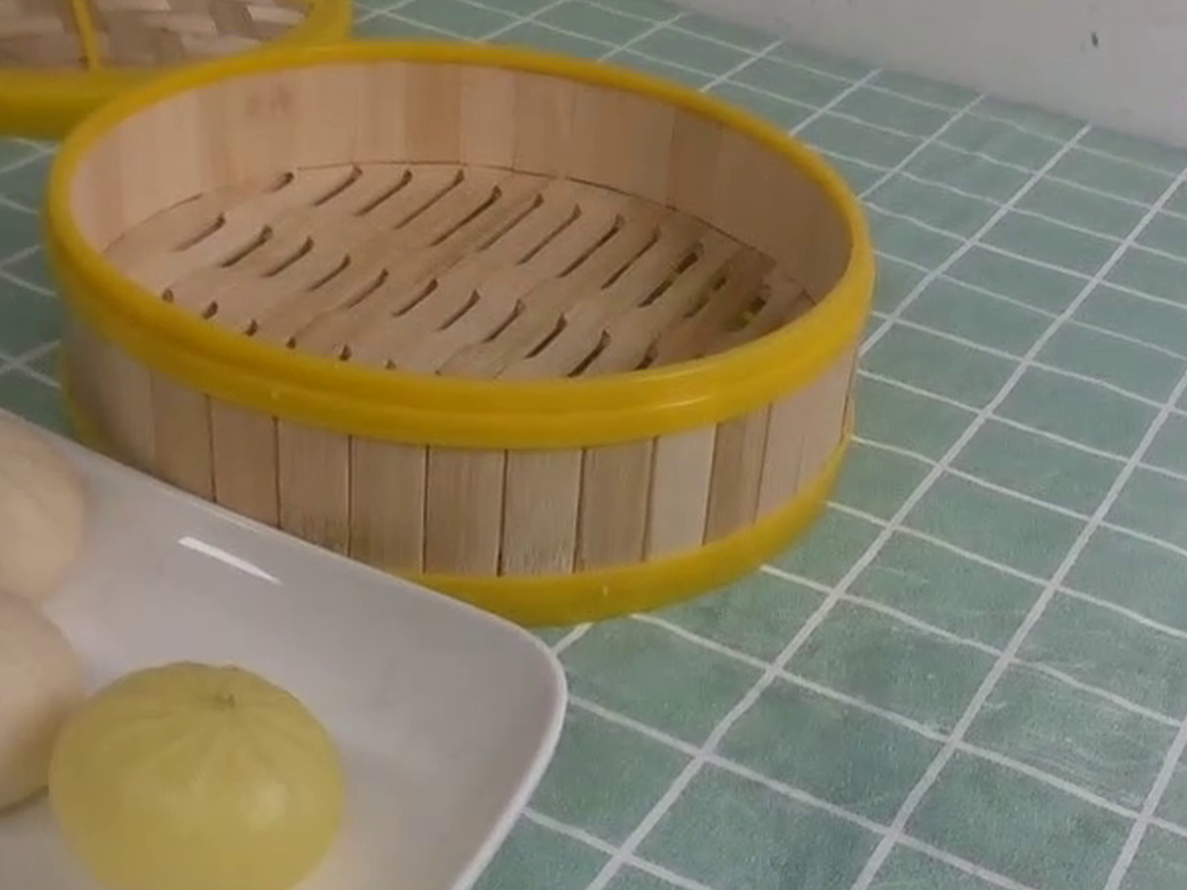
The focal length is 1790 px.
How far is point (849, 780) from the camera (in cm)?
42.0
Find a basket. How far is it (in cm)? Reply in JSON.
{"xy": [467, 279], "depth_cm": 54.4}
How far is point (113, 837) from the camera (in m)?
0.335
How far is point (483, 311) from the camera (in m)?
0.528
